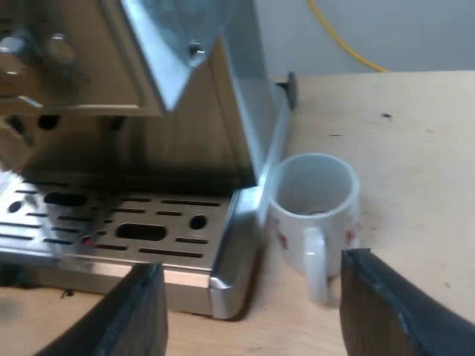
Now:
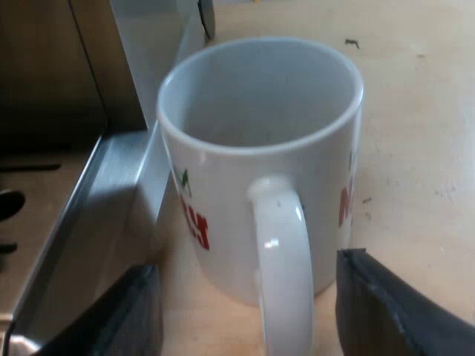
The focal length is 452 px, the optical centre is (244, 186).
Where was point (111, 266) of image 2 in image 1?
[245, 253]
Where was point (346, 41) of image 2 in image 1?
[383, 115]
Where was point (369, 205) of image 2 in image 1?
[374, 231]
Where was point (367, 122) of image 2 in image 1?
[384, 178]
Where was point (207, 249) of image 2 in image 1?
[285, 249]
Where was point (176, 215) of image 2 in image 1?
[270, 226]
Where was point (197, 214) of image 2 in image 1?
[282, 235]
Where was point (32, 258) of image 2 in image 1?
[214, 247]
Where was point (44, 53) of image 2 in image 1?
[217, 152]
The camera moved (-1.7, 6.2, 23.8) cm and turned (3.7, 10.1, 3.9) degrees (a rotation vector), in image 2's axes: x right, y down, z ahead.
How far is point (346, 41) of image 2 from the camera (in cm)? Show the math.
Match in image 1: (383, 115)
Lens distortion: small
Corrected for the turn = (383, 115) rotated by (-3.7, -10.1, -3.9) degrees = (295, 140)
Disparity in y = 140 - 41 = 99 px
Pixels from centre = 140 - 186 = -46 px
Depth = (focal length * move down - pixels from centre * move ahead) / disparity = (452 * 6.2 - (-46) * 23.8) / 99 = (2802.4 - (-1094.8)) / 99 = 3897.2 / 99 = 39.4 cm
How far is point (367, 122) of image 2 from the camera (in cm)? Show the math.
Match in image 1: (384, 178)
Lens distortion: small
Corrected for the turn = (384, 178) rotated by (-3.7, -10.1, -3.9) degrees = (301, 201)
Disparity in y = 201 - 122 = 79 px
Pixels from centre = 201 - 186 = 15 px
Depth = (focal length * move down - pixels from centre * move ahead) / disparity = (452 * 6.2 - 15 * 23.8) / 79 = (2802.4 - 357) / 79 = 2445.4 / 79 = 31.0 cm
